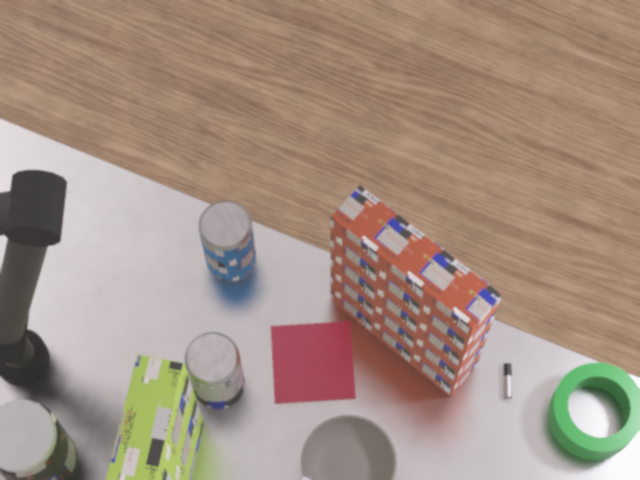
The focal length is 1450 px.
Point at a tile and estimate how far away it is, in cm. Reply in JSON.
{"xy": [312, 362], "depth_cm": 183.3}
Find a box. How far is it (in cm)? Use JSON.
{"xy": [409, 291], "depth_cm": 160.4}
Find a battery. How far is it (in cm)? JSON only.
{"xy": [507, 380], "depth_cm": 181.5}
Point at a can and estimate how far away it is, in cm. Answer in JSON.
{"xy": [215, 370], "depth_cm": 170.6}
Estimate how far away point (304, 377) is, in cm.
182.6
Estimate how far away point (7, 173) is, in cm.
193.1
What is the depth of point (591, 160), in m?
2.77
